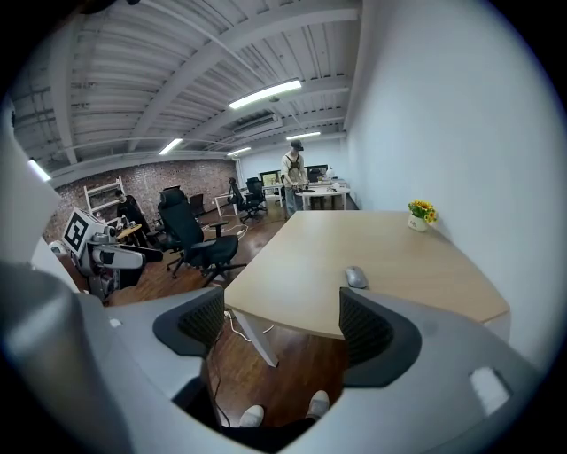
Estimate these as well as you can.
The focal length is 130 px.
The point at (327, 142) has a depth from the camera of 5.07 m.
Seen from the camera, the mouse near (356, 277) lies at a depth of 0.40 m.
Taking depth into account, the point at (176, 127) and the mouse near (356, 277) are 5.15 m apart.
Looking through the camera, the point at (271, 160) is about 5.95 m away.
